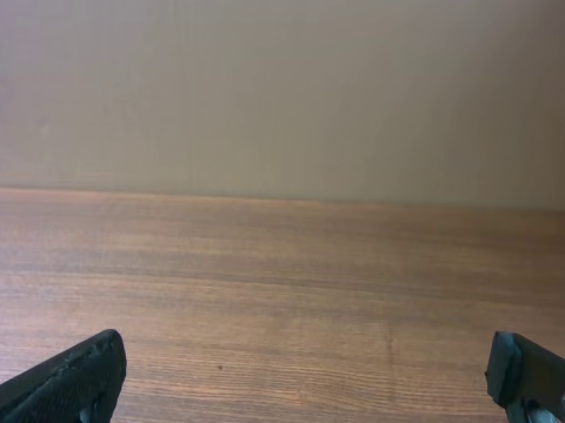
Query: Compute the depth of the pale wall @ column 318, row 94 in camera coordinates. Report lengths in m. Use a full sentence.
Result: In this image, the depth of the pale wall @ column 318, row 94 is roughly 0.57 meters.
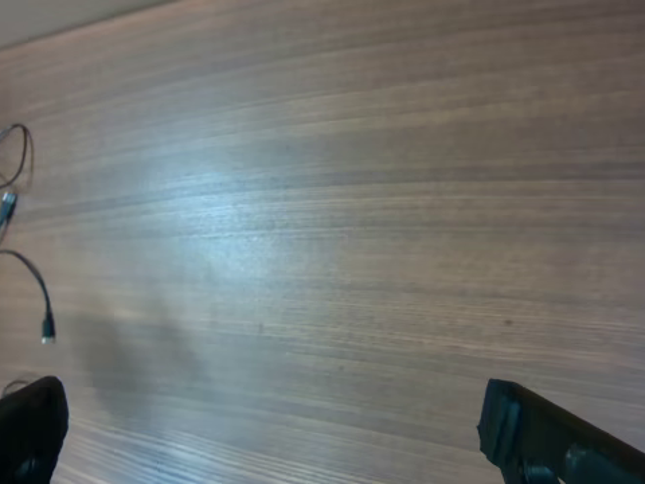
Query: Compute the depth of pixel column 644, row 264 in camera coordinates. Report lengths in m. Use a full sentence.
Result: In this image, the depth of pixel column 644, row 264 is roughly 0.36 meters.
